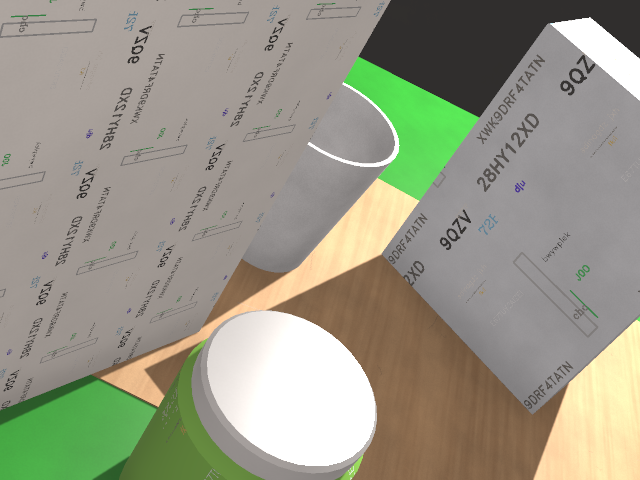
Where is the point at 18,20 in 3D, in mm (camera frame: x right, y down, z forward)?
(-86, -63, 246)

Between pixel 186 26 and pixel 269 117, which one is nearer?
pixel 186 26

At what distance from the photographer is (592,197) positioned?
53.0 centimetres

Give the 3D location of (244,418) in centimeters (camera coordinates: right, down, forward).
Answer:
(-3.0, 7.1, 34.1)

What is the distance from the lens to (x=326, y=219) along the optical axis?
0.545 metres

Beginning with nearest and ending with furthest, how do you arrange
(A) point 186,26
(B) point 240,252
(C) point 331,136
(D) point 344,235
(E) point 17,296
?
(A) point 186,26, (E) point 17,296, (B) point 240,252, (C) point 331,136, (D) point 344,235

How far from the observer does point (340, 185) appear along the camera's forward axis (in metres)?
0.518

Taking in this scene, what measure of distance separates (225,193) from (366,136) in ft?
0.615

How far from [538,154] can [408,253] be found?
0.130 m

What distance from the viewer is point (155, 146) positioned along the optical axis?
33.9 centimetres

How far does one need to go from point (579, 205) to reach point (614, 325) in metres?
0.079

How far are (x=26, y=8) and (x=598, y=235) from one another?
39.1 centimetres

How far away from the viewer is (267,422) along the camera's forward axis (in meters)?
0.345

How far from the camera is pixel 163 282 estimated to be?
43.3cm

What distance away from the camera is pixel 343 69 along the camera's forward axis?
1.280 feet

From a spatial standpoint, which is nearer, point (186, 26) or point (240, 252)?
point (186, 26)

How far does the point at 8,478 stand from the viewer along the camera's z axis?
0.402m
